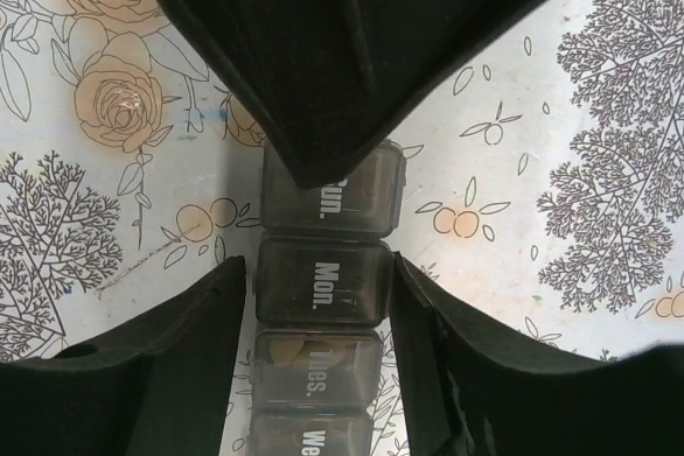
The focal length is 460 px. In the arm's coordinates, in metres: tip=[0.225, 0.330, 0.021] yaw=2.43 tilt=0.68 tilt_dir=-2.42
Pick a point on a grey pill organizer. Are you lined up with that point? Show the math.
Grey pill organizer: pixel (323, 272)
Going straight down, the gripper lands at: (316, 266)
Gap right in the picture ~ 0.000 m
Gap up in the picture ~ 0.004 m
Picture right, in the arm's axes = (cos(yaw), sin(yaw)) = (cos(2.43), sin(2.43)) = (-0.757, 0.653)
Picture up, in the arm's axes = (-sin(yaw), cos(yaw)) = (-0.653, -0.757)
Move = gap right * picture right + gap up * picture up = 0.000 * (-0.757, 0.653) + 0.004 * (-0.653, -0.757) = (-0.003, -0.003) m
Target = tip + move = (0.225, 0.330) + (-0.003, -0.003) = (0.222, 0.327) m
Length of the move = sqrt((-0.003)**2 + (-0.003)**2) = 0.004 m
Lined up (within 0.02 m)? 0.004 < 0.02, so yes
